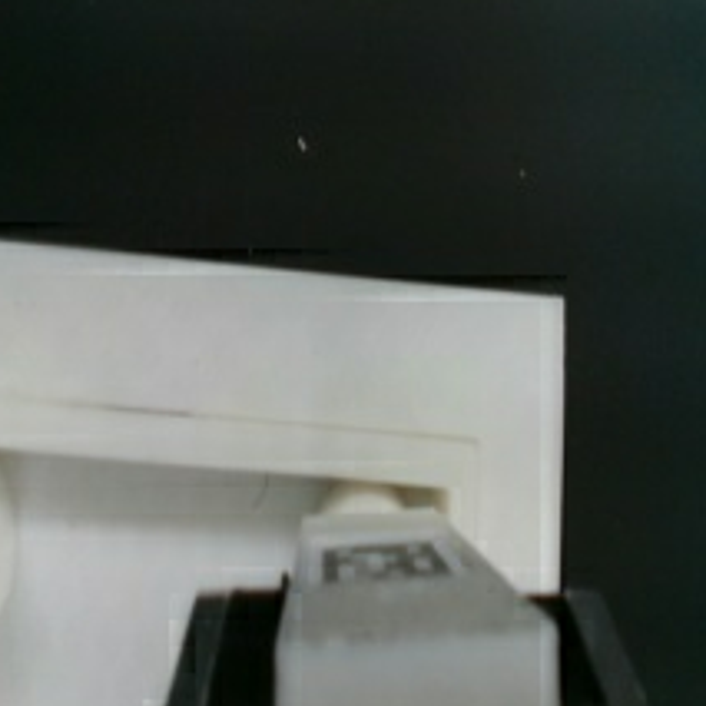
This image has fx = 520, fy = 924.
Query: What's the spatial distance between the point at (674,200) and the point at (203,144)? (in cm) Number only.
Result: 13.8
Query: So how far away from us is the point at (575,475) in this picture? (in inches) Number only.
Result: 6.1
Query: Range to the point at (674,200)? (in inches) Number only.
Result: 6.1
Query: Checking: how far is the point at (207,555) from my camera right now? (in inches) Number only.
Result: 5.8
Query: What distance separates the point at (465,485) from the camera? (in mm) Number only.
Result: 125
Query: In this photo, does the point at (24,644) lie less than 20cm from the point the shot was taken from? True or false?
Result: True.
